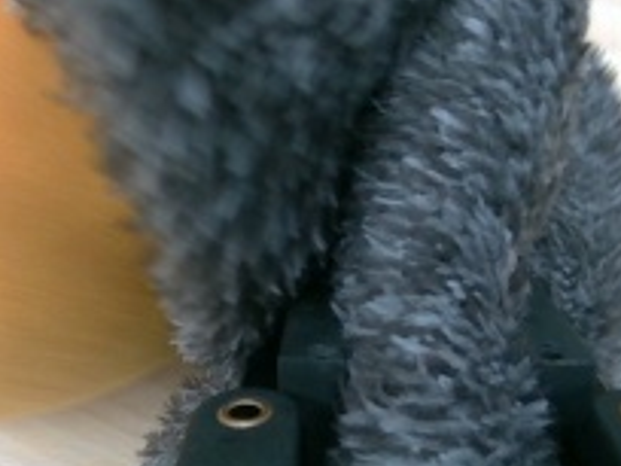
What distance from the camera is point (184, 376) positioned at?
11.8 cm

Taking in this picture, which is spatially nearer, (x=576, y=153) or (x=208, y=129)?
(x=208, y=129)

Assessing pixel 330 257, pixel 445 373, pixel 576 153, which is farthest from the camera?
pixel 576 153

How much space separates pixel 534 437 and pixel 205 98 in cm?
5.3

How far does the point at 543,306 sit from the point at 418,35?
4.0cm

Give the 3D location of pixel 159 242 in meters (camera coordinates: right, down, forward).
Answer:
(-0.019, 0.001, 0.084)

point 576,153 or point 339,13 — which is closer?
point 339,13

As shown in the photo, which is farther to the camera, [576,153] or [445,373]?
[576,153]

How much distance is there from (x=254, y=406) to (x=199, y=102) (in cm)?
3.5

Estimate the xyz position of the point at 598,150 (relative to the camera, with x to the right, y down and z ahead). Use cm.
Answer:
(5.2, -1.5, 11.7)

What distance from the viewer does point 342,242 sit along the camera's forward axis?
0.083m

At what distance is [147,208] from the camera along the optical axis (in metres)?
0.081

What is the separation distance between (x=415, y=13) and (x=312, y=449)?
5.5 centimetres

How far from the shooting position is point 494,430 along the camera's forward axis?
68mm

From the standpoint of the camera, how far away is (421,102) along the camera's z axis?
8.2 centimetres

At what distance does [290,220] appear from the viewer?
8.8 cm

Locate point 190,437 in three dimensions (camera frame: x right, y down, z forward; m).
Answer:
(-0.012, 0.021, 0.069)

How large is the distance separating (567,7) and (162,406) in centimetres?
8.9

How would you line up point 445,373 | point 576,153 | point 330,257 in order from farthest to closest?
point 576,153, point 330,257, point 445,373

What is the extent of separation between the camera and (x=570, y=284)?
0.106m

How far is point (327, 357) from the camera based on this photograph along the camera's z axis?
0.076 m

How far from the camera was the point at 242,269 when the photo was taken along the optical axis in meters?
0.088

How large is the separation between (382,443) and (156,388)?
0.058m
